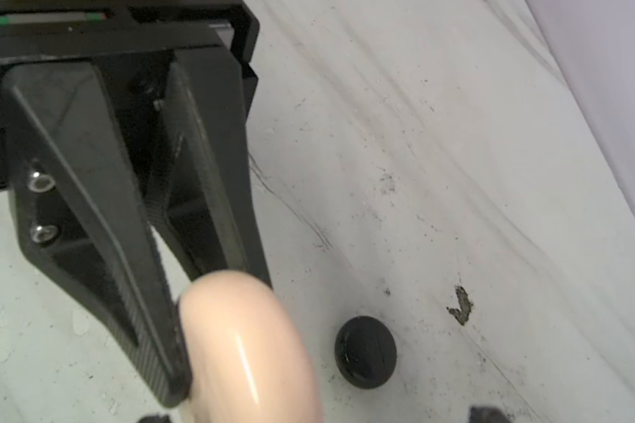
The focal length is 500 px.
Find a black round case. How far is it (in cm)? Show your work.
Location: (365, 349)
Endpoints: (335, 356), (396, 348)
Size in pixels = √((396 − 335)² + (356 − 348)²) = 62 px
Real size ≈ 4.8 cm
Distance from the camera = focal length × real size ÷ size in pixels = 500 × 4.8 ÷ 62 = 38.7 cm
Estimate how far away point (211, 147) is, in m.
0.134
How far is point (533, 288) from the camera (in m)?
0.478
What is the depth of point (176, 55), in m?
0.140
